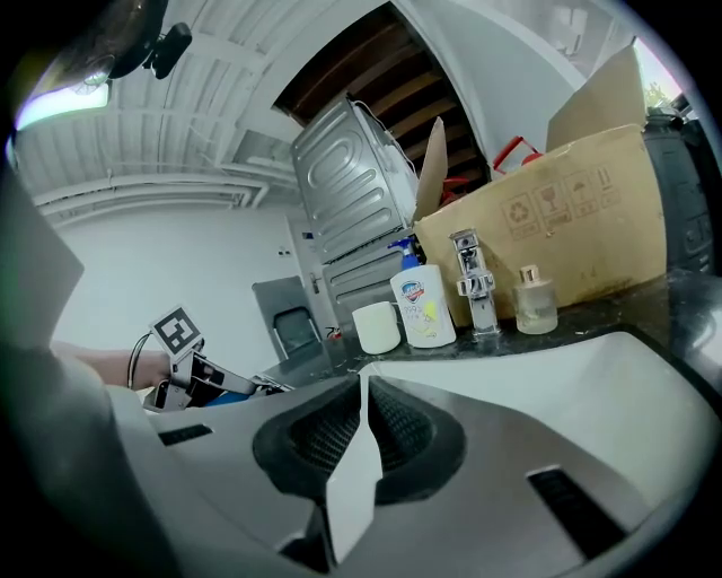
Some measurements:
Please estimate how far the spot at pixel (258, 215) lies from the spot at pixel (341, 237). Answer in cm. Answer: 213.5 cm
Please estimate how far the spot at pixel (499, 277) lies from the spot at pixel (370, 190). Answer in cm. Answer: 60.3 cm
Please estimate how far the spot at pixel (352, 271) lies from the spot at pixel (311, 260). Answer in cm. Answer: 213.1 cm
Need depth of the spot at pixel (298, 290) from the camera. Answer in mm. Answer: 2190 mm
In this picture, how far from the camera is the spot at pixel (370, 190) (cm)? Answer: 65.8 cm
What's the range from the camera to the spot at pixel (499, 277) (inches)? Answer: 10.1 in
